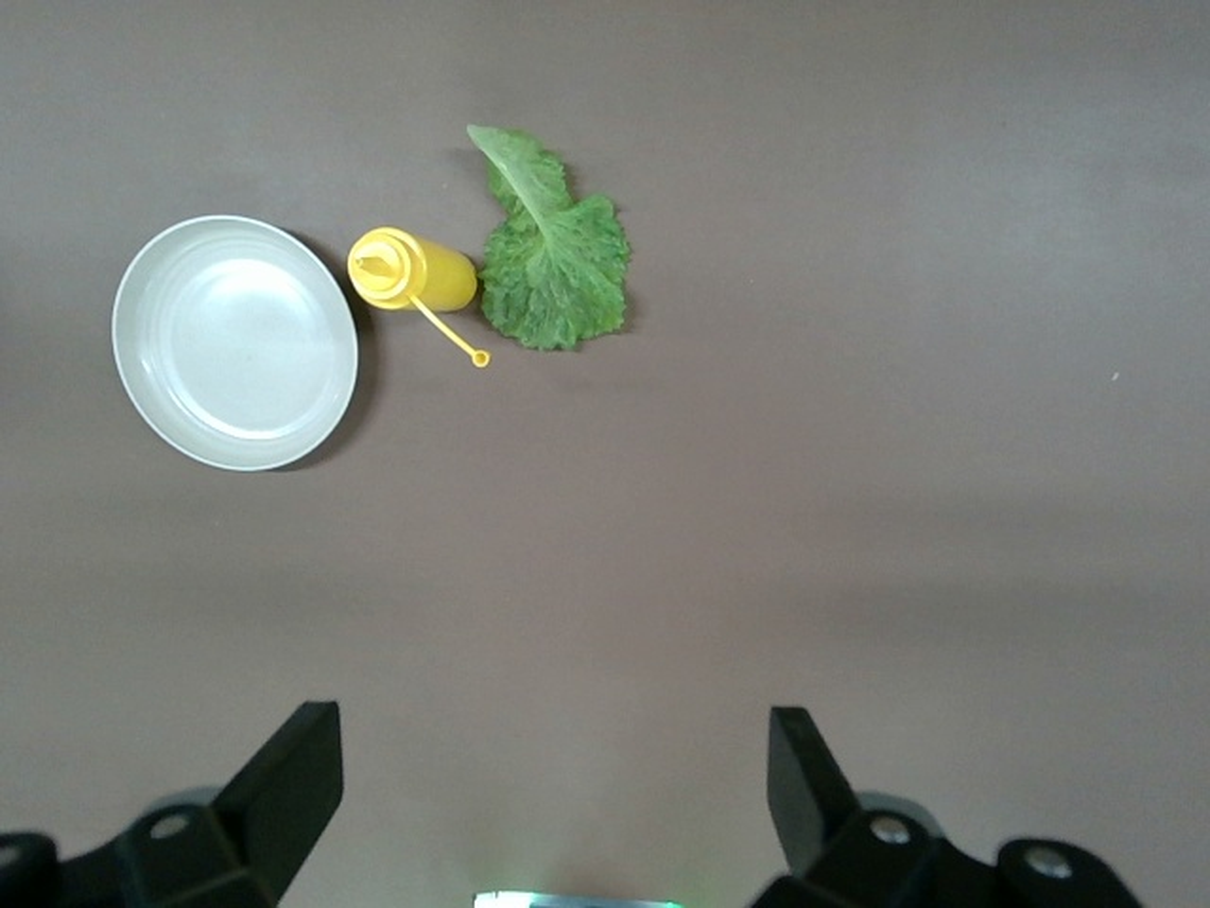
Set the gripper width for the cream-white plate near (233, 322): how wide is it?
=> Approximately 19.5 cm.
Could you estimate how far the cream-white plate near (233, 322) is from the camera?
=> The depth is 58.5 cm.
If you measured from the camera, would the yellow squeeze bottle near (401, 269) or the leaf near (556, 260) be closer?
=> The yellow squeeze bottle is nearer the lens.
